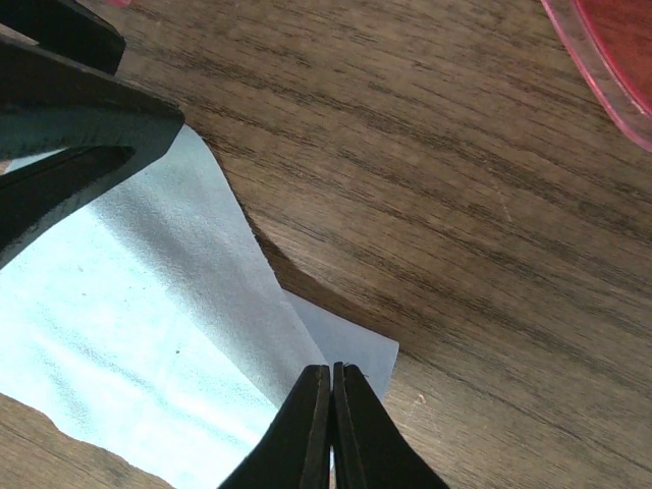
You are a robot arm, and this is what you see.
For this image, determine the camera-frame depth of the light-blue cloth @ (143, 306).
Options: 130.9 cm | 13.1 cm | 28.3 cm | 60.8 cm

13.1 cm

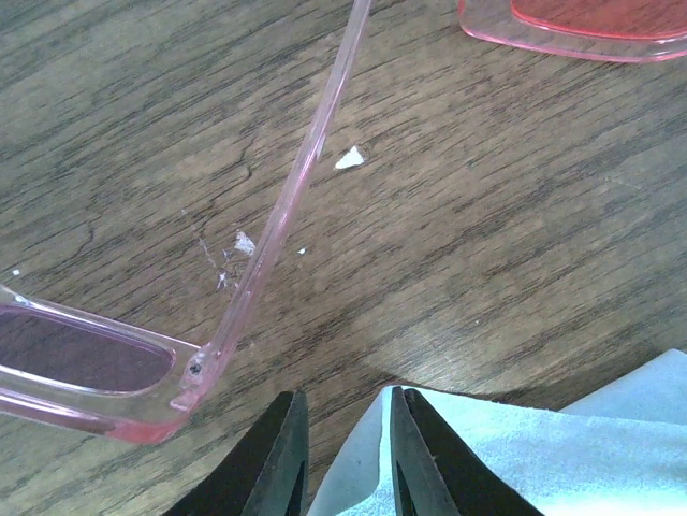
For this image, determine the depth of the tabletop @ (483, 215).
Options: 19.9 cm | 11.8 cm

11.8 cm

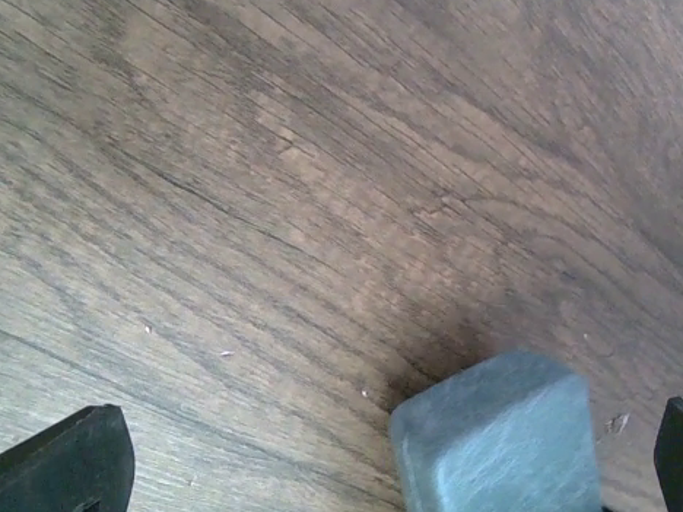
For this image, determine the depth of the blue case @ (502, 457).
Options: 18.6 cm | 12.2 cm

18.6 cm

